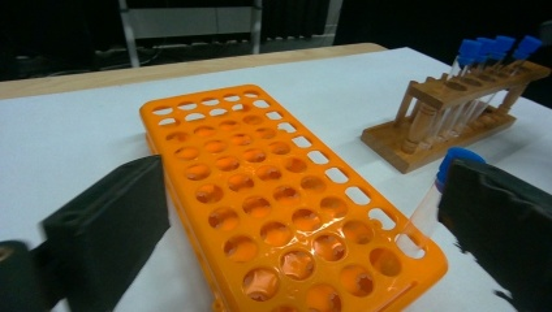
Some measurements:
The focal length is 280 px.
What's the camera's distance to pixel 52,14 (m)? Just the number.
1.34
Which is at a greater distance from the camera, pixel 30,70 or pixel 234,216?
pixel 30,70
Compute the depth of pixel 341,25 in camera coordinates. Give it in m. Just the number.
1.54
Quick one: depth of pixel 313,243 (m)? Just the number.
0.16
